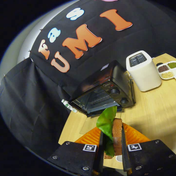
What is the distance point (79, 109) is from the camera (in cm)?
48.0

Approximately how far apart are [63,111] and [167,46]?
1549mm

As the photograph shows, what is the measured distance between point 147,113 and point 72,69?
2.883 ft

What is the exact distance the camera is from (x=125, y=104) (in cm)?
30.1

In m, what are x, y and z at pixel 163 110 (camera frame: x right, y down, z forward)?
(0.268, 0.096, 0.184)

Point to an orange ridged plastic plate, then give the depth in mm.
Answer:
(134,135), 75 mm

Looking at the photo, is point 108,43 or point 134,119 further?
point 108,43

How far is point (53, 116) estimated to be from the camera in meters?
1.048

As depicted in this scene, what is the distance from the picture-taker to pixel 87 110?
19.55 inches

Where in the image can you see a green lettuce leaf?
(106,123)

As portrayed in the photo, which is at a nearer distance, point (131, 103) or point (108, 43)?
point (131, 103)

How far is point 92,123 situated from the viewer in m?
0.454

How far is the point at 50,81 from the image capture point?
120.1 cm

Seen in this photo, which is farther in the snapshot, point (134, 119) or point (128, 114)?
point (128, 114)

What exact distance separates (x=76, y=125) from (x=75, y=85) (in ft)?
2.147

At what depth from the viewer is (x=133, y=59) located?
0.344 m

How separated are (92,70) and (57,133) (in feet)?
3.662

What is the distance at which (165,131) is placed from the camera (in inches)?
5.00

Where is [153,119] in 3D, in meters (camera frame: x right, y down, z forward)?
(0.227, 0.137, 0.197)
